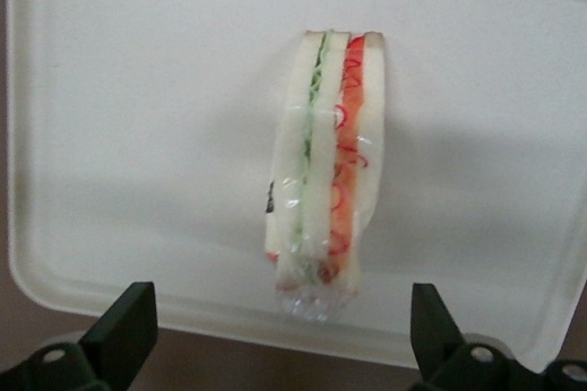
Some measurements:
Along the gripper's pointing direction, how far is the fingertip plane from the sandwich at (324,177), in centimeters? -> 3.4 cm from the fingertips.
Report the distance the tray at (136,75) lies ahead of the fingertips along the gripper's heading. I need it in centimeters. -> Still 11.9 cm.
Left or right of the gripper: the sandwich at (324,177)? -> right
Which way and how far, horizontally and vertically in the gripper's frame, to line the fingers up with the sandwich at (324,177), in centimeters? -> Move the gripper 1.4 cm right and 3.5 cm up.
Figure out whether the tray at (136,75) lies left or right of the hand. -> Going by the photo, left.
